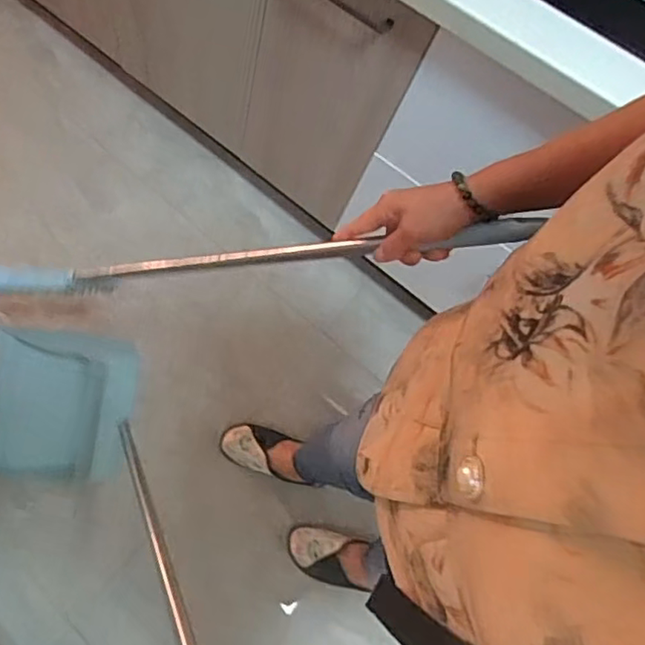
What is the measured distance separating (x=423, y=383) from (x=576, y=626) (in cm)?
27.9

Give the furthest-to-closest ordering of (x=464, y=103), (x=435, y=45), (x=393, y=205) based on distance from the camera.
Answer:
(x=464, y=103), (x=435, y=45), (x=393, y=205)

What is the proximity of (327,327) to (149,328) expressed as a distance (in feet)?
1.424

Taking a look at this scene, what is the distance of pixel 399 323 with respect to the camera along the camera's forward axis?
1.504m

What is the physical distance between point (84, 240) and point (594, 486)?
1.422 meters

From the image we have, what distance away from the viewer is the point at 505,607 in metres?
0.293

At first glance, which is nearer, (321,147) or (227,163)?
(321,147)

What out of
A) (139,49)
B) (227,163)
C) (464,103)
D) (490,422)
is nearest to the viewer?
(490,422)

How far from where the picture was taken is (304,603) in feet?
4.148

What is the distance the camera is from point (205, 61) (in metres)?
1.201

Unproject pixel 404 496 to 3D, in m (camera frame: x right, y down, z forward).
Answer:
(0.058, 0.130, 0.493)

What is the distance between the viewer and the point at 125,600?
124.1cm

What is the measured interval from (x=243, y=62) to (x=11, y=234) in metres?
0.736

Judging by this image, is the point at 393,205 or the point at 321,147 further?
the point at 321,147

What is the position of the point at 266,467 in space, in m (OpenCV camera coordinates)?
(-0.126, 0.298, 1.279)

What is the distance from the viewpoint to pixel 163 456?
1278 millimetres

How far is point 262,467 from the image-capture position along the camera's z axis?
4.217 feet

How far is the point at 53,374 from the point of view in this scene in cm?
94.2

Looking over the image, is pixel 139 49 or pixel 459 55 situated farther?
pixel 139 49

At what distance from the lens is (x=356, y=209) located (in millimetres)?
1222

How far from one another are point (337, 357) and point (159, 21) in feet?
2.871

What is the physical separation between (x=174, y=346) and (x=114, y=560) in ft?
1.526

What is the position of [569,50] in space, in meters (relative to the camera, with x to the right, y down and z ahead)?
(0.307, -0.348, 0.777)
